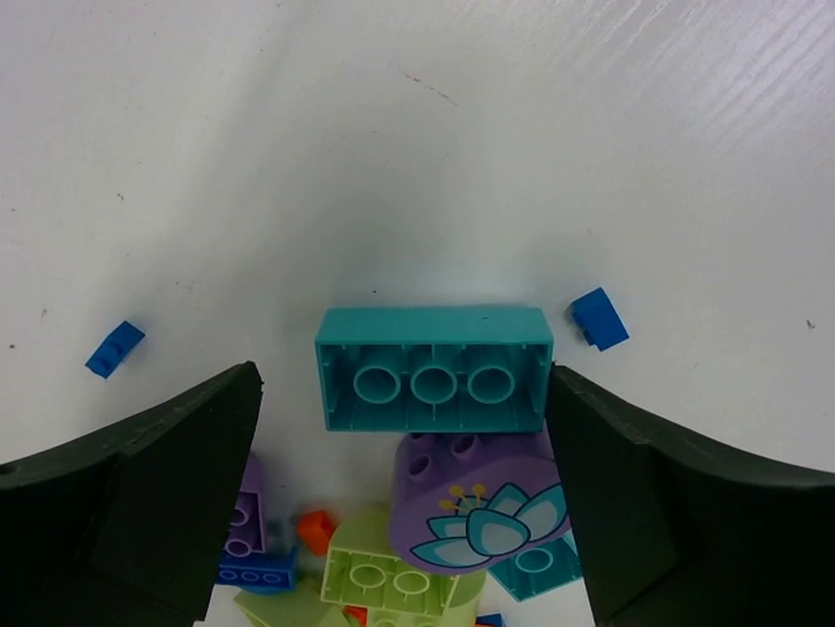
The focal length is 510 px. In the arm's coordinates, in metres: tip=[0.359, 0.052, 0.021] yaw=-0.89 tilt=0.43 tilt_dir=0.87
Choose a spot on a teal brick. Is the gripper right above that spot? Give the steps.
Teal brick: at (433, 387)
Where the gripper would land: (399, 377)
Gap right in the picture: about 0.010 m
Gap up in the picture: about 0.000 m
Picture right, in the arm's axes = (cos(yaw), sin(yaw)) = (cos(-0.89), sin(-0.89)) = (0.629, -0.777)
Picture up, in the arm's axes = (-sin(yaw), cos(yaw)) = (0.777, 0.629)
Move = gap right * picture right + gap up * picture up = 0.010 * (0.629, -0.777) + 0.000 * (0.777, 0.629) = (0.006, -0.008) m
Target = tip + move = (0.359, 0.052) + (0.006, -0.008) = (0.365, 0.044) m
Distance to move = sqrt(0.006^2 + (-0.008)^2) = 0.010 m
Lined up (within 0.02 m)? 0.010 < 0.02, so yes
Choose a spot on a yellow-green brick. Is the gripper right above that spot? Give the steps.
Yellow-green brick: at (393, 580)
Where the gripper would land: (399, 377)
Gap right in the picture: about -0.004 m
Gap up in the picture: about -0.089 m
Picture right, in the arm's axes = (cos(yaw), sin(yaw)) = (cos(-0.89), sin(-0.89)) = (0.629, -0.777)
Picture up, in the arm's axes = (-sin(yaw), cos(yaw)) = (0.777, 0.629)
Move = gap right * picture right + gap up * picture up = -0.004 * (0.629, -0.777) + (-0.089) * (0.777, 0.629) = (-0.072, -0.053) m
Target = tip + move = (0.359, 0.052) + (-0.072, -0.053) = (0.287, -0.001) m
Distance to move = sqrt((-0.072)^2 + (-0.053)^2) = 0.089 m
Lined up (within 0.02 m)? 0.089 >= 0.02, so no
